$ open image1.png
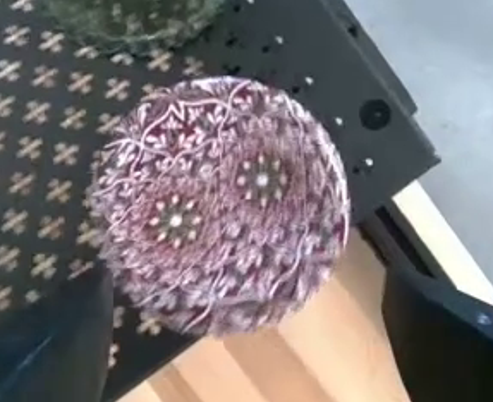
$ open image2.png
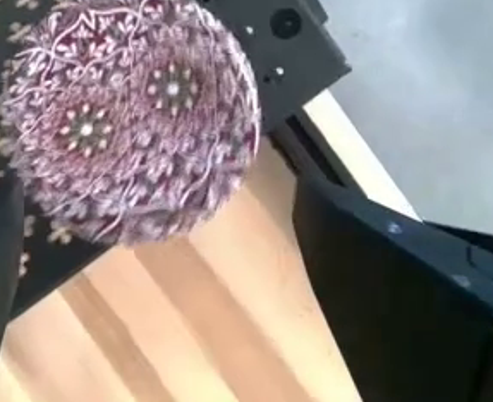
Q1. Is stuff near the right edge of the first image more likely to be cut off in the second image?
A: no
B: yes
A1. A

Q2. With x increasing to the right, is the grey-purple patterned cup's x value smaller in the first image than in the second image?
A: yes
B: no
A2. B

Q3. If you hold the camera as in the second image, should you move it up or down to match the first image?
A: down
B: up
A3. B

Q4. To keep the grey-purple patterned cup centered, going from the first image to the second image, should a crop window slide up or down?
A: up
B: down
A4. A

